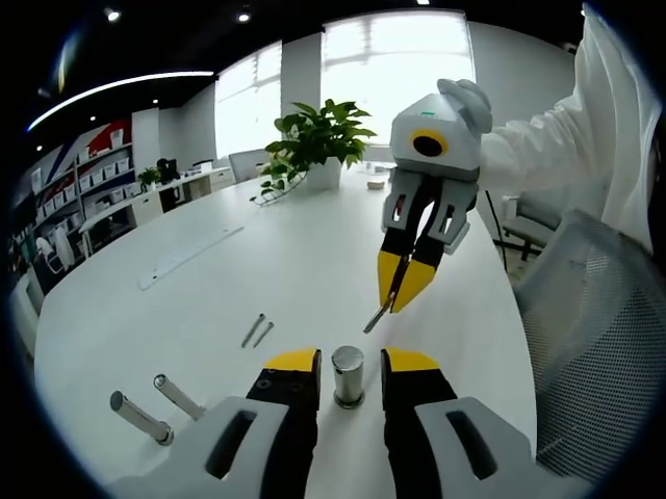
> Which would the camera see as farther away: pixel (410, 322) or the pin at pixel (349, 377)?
Pixel (410, 322).
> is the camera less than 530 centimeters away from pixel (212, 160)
Yes.
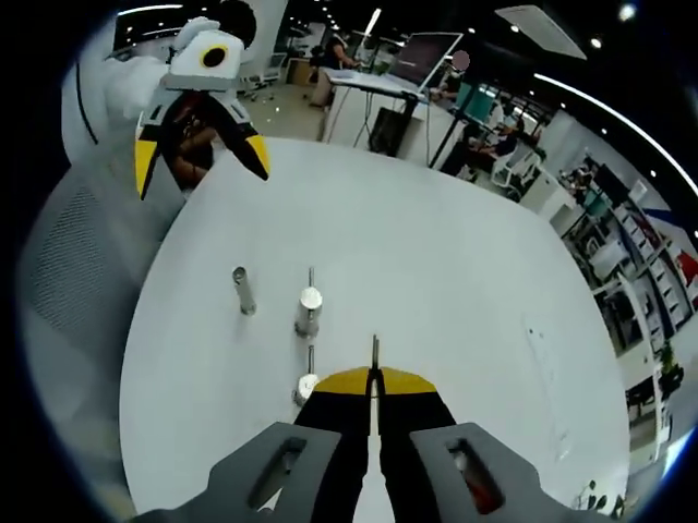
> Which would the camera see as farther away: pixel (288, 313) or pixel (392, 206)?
Pixel (392, 206).
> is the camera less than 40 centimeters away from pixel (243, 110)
Yes.
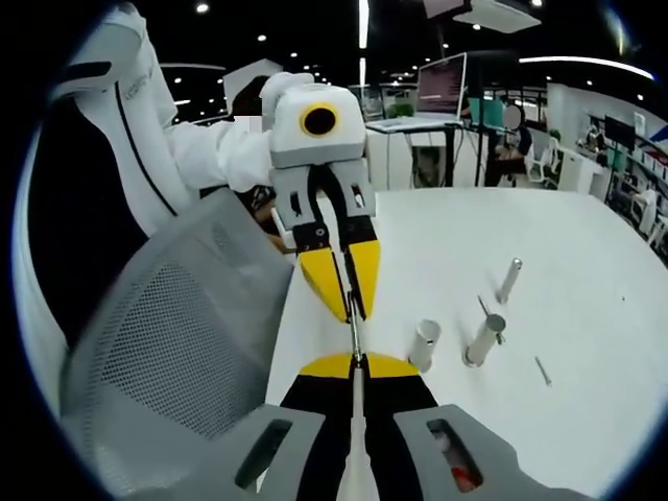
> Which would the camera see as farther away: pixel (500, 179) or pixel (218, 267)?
Pixel (500, 179).
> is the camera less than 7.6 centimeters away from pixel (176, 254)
No.
